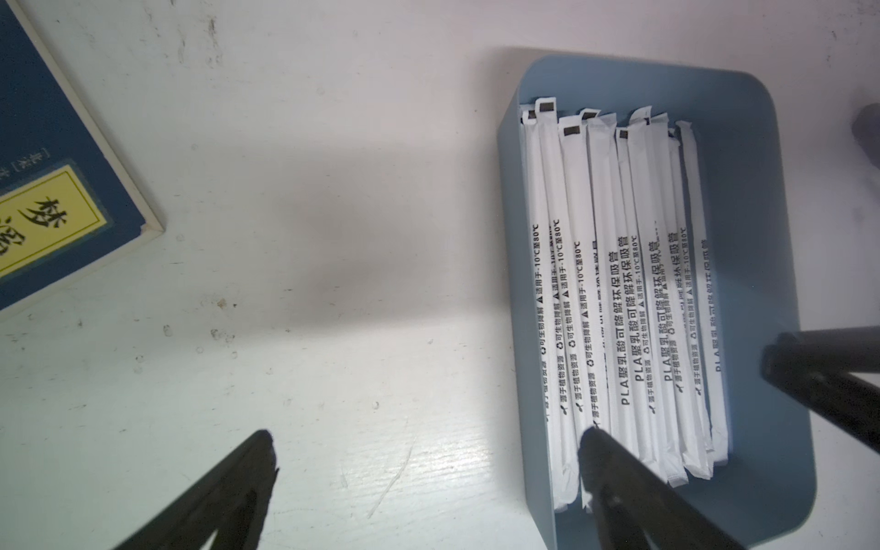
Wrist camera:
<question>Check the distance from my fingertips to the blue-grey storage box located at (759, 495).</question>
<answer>26.1 centimeters</answer>
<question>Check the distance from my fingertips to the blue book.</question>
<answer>18.9 centimeters</answer>
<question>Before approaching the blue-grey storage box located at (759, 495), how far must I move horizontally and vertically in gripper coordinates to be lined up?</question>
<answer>right: 21.8 centimeters; down: 13.2 centimeters</answer>
